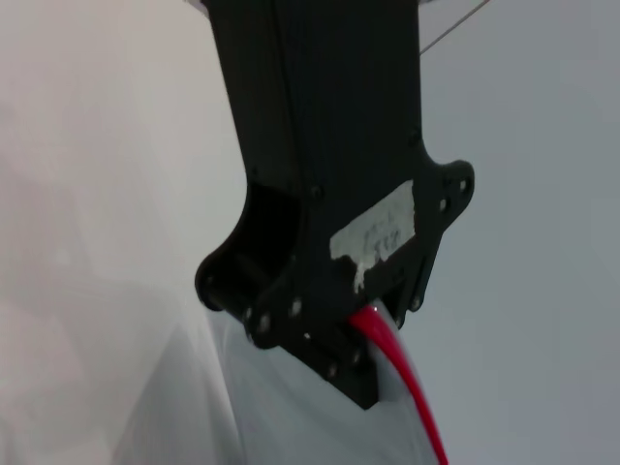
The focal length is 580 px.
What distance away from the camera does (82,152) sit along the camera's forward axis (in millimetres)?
376

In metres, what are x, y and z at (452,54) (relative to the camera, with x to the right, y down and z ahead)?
(0.117, -0.154, 0.506)

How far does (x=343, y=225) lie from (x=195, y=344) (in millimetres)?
249

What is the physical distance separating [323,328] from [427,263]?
0.151 ft

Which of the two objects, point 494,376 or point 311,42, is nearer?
point 311,42

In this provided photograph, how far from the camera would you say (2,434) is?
0.319m

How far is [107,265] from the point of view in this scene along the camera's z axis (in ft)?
1.201

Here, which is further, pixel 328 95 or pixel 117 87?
pixel 117 87

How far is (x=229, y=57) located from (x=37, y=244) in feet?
0.820

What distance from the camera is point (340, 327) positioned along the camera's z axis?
0.635 ft

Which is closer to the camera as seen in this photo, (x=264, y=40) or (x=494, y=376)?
(x=264, y=40)

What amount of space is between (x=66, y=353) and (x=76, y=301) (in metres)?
0.030

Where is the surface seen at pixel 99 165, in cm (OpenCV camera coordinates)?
(-14.0, -4.4, 38.0)

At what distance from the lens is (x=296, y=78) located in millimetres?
136

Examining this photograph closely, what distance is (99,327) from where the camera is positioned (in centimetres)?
35.5

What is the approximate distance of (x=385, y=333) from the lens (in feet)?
0.644

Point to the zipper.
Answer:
(416, 387)

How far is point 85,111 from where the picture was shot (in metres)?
0.384
